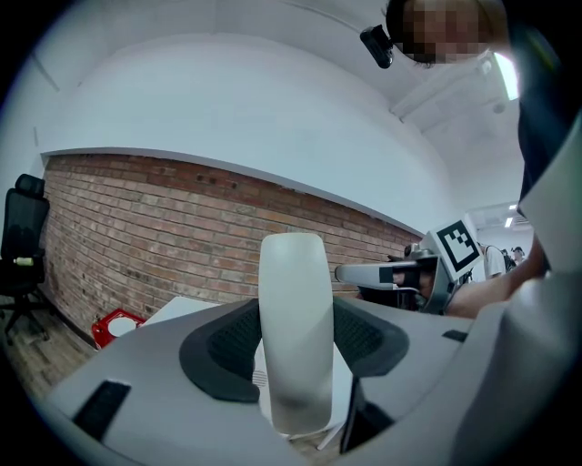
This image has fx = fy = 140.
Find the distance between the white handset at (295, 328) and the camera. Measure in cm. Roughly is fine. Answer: It's 8 centimeters away.
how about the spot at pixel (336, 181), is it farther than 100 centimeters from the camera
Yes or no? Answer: No.
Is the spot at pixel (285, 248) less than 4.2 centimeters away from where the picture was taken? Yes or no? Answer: No.
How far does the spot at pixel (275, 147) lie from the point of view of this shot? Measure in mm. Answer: Depth: 616 millimeters.
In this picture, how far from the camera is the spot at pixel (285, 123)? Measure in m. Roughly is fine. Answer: Its depth is about 0.64 meters.
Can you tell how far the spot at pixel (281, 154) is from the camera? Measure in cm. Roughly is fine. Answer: I'd say 62 centimeters.
